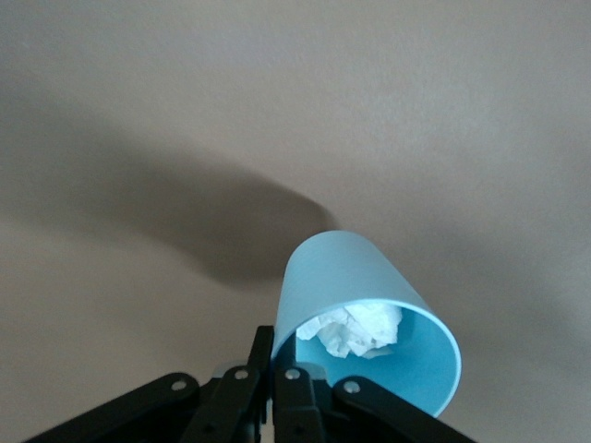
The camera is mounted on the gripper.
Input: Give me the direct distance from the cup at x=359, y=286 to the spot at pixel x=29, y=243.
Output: About 8.1 in.
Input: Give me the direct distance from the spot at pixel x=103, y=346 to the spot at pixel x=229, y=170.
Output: About 6.2 in.
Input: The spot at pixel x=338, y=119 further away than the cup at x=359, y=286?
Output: Yes.
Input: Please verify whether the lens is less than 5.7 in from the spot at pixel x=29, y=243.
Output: No.
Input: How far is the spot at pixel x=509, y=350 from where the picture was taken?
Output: About 11.7 in.
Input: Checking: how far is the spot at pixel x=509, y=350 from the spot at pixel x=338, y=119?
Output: About 9.5 in.
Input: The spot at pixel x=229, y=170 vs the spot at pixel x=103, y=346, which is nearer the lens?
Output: The spot at pixel x=229, y=170.
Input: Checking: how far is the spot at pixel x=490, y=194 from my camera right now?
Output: About 9.3 in.
